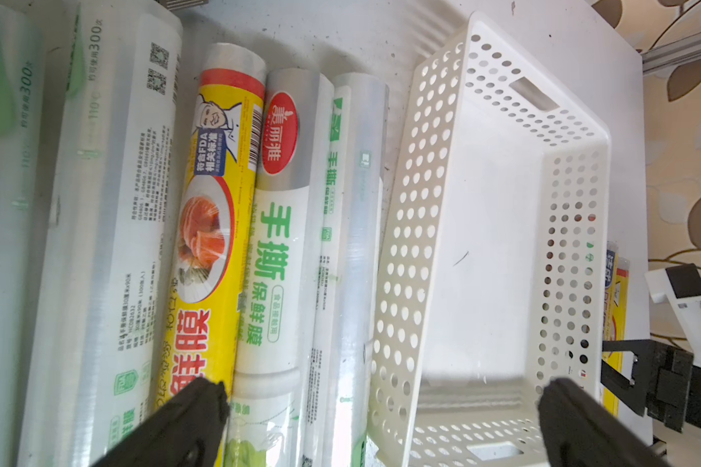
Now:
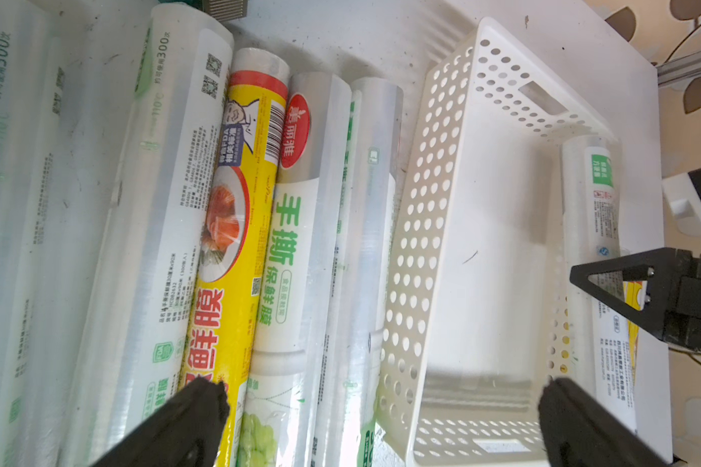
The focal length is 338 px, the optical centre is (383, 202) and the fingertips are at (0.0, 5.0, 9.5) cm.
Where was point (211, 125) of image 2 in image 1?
[162, 126]
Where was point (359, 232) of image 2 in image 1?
[350, 240]
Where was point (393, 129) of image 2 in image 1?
[382, 130]
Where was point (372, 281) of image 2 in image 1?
[363, 292]
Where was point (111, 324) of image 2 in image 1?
[61, 357]
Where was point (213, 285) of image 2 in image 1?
[198, 305]
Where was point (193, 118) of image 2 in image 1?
[139, 118]
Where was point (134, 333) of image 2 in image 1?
[89, 366]
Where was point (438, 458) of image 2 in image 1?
out of view
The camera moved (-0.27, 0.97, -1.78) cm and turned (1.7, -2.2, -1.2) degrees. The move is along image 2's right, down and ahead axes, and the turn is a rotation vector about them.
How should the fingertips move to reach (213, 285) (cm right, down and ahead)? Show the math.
In image 1: (198, 305)
Lens distortion: small
With the camera's turn undone = (198, 305) rotated by (-1.7, 2.2, 1.2) degrees = (211, 310)
Shift in y = 310 − 285 = 25 px
Pixels from centre = 310 − 202 = 108 px
Depth = (focal length × move down − pixels from centre × move ahead) ÷ shift = (338 × 0.97 − 108 × (-1.78)) ÷ 25 = (327.86 − (-192.24)) ÷ 25 = 520.1 ÷ 25 = 20.8 cm
Right of the camera ≈ -10.5 cm
Down from the camera ≈ 4.7 cm
Offset = (right, down, depth) − fingertips = (-10.5, 4.7, 20.8) − (0.0, 5.0, 9.5) = (-10.5, -0.3, 11.3) cm
Between the fingers? no
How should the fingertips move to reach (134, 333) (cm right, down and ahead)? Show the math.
In image 1: (89, 366)
Lens distortion: small
With the camera's turn undone = (89, 366) rotated by (-1.7, 2.2, 1.2) degrees = (104, 367)
Shift in y = 367 − 333 = 34 px
Pixels from centre = 367 − 202 = 165 px
Depth = (focal length × move down − pixels from centre × move ahead) ÷ shift = (338 × 0.97 − 165 × (-1.78)) ÷ 34 = (327.86 − (-293.7)) ÷ 34 = 621.56 ÷ 34 = 18.3 cm
Right of the camera ≈ -13.5 cm
Down from the camera ≈ 6.6 cm
Offset = (right, down, depth) − fingertips = (-13.5, 6.6, 18.3) − (0.0, 5.0, 9.5) = (-13.5, 1.6, 8.8) cm
Between the fingers? no
